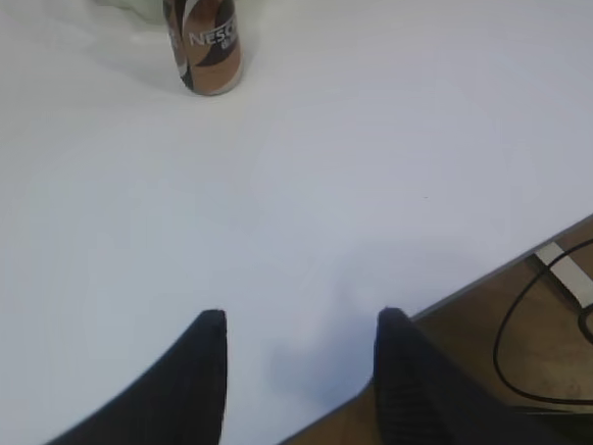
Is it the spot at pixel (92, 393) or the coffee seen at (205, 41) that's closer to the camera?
spot at pixel (92, 393)
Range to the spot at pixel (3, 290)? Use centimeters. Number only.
36.0
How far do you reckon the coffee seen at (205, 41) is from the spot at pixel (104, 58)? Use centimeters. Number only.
13.6
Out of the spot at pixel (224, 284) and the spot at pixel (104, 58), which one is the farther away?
spot at pixel (104, 58)
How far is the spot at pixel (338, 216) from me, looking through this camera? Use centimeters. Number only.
38.8
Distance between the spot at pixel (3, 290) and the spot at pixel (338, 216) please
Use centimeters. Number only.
24.9
